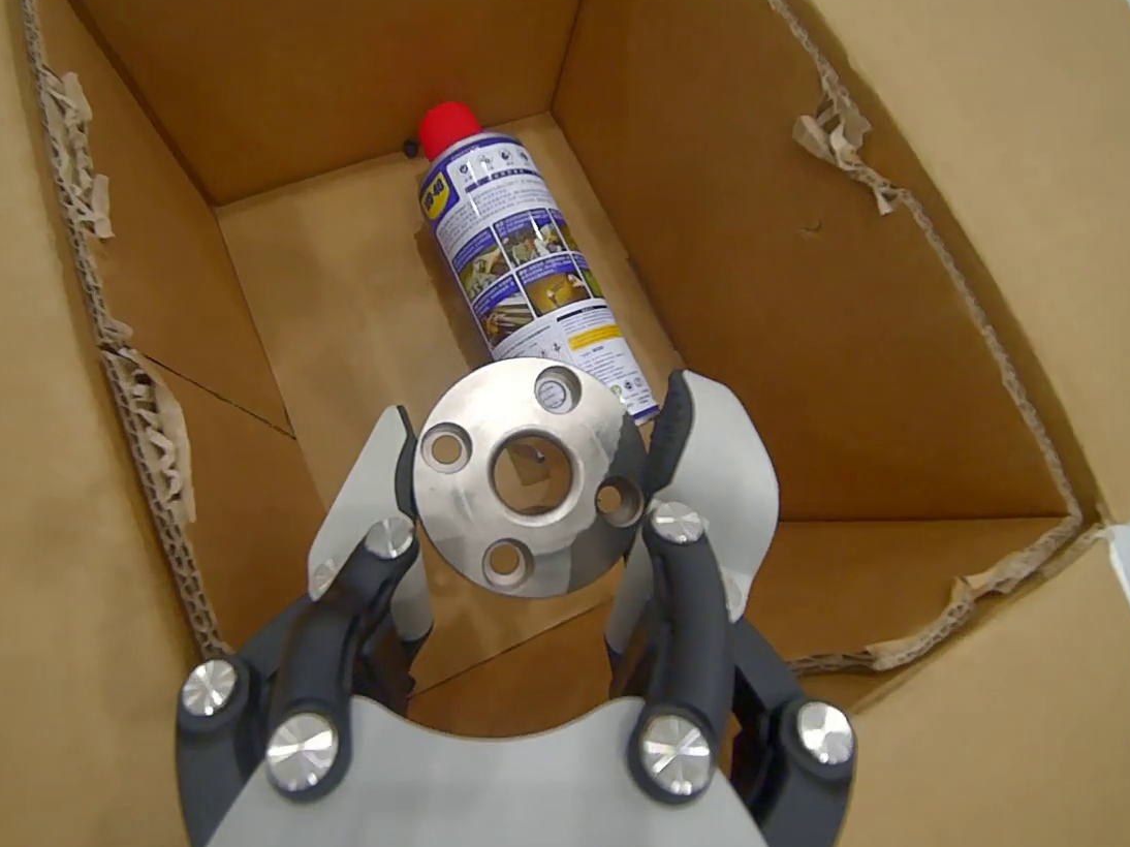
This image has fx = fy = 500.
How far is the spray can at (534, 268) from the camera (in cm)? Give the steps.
Real size ≈ 5.9 cm
Edge pixels: (466, 303), (577, 247)
Size in pixels = √((577 - 466)² + (303 - 247)²) = 124 px
Depth = focal length × real size / size in pixels = 500 × 5.9 / 124 = 23.8 cm
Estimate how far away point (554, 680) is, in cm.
20.5
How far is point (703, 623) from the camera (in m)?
0.072
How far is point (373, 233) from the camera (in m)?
0.284
